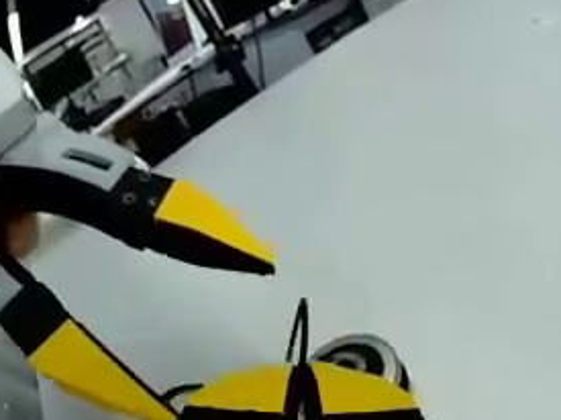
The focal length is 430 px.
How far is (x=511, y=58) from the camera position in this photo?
0.357 m

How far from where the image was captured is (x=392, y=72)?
0.495 meters

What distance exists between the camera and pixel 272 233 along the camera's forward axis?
31.1 centimetres

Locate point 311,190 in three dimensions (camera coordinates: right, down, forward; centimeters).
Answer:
(2.4, -1.5, 33.6)

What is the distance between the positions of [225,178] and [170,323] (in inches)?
8.56

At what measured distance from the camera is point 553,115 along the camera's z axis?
246 mm

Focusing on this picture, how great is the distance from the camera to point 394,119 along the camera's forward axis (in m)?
0.376

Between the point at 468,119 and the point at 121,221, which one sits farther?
the point at 468,119

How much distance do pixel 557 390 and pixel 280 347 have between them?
0.130 metres

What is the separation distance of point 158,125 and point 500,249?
321.1 cm

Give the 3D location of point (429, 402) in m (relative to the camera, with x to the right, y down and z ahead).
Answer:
(0.053, 0.073, 0.142)

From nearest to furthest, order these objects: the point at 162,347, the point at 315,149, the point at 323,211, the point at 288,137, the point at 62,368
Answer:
the point at 62,368
the point at 162,347
the point at 323,211
the point at 315,149
the point at 288,137

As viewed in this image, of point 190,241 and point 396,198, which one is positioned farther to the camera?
point 396,198

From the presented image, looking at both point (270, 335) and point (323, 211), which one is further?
point (323, 211)

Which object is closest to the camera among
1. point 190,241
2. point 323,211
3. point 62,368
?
point 62,368

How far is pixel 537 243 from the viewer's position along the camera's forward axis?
0.174m

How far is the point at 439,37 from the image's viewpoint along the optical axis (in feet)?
1.740

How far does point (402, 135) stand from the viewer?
33.9 centimetres

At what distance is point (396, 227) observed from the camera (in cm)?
24.2

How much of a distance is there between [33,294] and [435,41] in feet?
1.806

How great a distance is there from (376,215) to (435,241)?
56 mm

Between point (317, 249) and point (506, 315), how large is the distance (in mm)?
131

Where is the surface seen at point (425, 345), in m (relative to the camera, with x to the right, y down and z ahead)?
(0.058, 0.058, 0.166)
